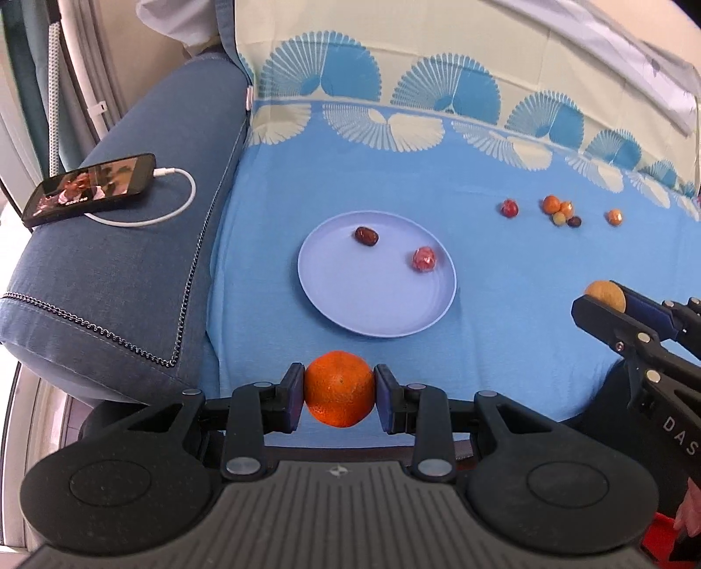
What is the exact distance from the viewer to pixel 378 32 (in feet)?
1.675

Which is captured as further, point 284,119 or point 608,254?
point 284,119

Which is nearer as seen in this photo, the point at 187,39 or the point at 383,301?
the point at 383,301

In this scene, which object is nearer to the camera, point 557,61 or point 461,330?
point 461,330

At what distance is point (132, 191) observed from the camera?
24.9cm

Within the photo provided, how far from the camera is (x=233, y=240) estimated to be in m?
0.418

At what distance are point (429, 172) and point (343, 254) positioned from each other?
0.267m

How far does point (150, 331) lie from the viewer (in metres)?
0.252

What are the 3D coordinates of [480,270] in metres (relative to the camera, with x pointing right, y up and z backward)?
(0.197, 0.030, -0.431)

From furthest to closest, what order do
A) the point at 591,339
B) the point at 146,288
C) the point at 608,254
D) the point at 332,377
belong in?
the point at 608,254, the point at 591,339, the point at 146,288, the point at 332,377

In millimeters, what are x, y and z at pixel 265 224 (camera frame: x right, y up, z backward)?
(-108, 95, -450)

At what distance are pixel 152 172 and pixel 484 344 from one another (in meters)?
0.416

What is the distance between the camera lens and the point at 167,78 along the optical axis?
0.461 metres

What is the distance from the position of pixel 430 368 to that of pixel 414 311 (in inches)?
2.85

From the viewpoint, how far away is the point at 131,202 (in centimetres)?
26.2

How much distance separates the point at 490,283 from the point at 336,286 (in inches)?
8.42

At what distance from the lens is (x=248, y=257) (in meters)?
0.412

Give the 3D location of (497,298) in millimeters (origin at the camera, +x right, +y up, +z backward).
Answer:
(210, -10, -404)

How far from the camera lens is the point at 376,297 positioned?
391 mm

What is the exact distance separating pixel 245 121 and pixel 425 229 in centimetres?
42.6

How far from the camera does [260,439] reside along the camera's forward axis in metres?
0.071

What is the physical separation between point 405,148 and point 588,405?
55.3 cm

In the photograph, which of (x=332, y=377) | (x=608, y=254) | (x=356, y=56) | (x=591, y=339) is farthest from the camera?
(x=356, y=56)
